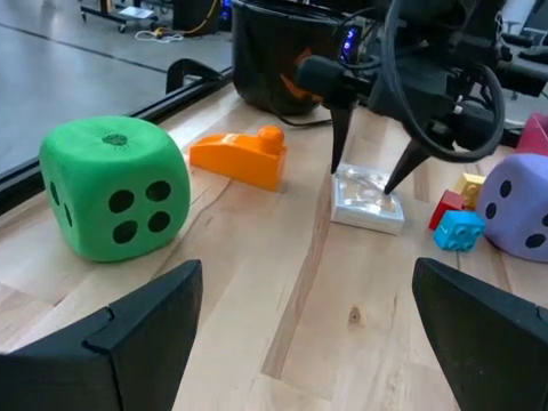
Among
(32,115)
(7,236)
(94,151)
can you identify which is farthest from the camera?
(32,115)

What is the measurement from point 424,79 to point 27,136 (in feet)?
7.071

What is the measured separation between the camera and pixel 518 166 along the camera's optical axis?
34.4cm

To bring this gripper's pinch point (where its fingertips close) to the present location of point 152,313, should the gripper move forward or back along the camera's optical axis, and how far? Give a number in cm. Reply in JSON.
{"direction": "back", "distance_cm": 3.7}

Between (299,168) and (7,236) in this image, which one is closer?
(7,236)

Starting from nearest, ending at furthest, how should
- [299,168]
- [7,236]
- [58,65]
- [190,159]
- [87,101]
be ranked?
[7,236], [190,159], [299,168], [87,101], [58,65]

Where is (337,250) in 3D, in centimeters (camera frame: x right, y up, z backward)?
(5.4, -3.8, -31.3)

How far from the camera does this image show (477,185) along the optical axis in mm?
399

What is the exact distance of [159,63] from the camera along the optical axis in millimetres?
3160

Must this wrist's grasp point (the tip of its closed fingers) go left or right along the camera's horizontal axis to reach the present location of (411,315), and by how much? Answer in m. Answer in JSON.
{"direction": "right", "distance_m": 0.089}

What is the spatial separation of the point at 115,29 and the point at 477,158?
4.283 meters

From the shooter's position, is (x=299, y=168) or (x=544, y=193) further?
(x=299, y=168)

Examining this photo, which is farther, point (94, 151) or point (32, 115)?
point (32, 115)

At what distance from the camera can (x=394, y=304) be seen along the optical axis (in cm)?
27.3

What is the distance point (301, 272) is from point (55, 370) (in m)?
0.245

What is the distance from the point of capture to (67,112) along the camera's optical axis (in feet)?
7.167

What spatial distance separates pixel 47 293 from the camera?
0.230 m

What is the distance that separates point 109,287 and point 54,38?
3.778 metres

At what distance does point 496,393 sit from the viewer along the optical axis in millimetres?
73

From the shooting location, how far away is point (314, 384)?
0.692 ft

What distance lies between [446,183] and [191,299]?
434 millimetres

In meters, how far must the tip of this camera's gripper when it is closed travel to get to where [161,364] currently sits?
0.049

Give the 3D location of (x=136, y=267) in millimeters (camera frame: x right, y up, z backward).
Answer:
(-96, -44, -260)

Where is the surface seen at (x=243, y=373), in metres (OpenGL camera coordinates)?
(-0.017, -0.096, -0.209)

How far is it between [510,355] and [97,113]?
8.202 ft

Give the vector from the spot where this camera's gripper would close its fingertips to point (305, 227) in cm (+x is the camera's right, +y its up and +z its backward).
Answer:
(1.7, 0.0, -22.2)

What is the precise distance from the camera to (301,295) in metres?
0.265
